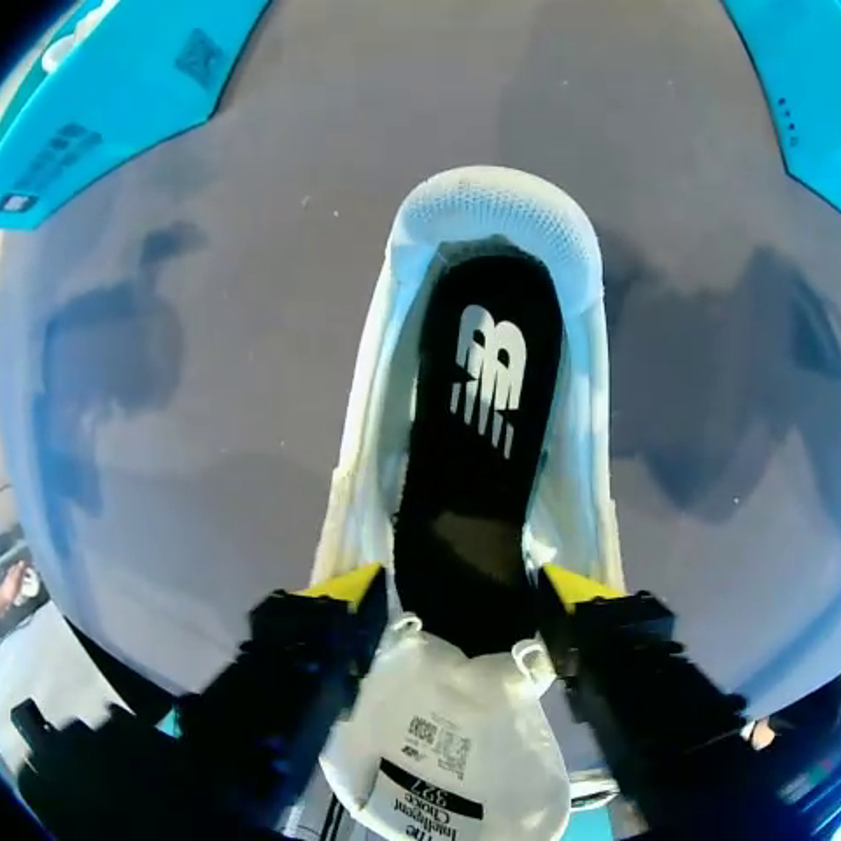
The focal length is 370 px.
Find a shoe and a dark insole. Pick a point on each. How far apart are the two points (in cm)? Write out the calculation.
Shoe: pixel (470, 477), depth ≈ 15.3 cm
Dark insole: pixel (491, 346), depth ≈ 14.0 cm
Gap across the image ≈ 5.3 cm
Depth gap = 15.3 − 14.0 = 1.3 cm
Distance = √(gap across the image² + depth gap²) = √(5.3² + 1.3²) = 5.5 cm
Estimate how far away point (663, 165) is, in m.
0.147
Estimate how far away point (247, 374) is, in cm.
18.6
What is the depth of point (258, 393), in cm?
18.9
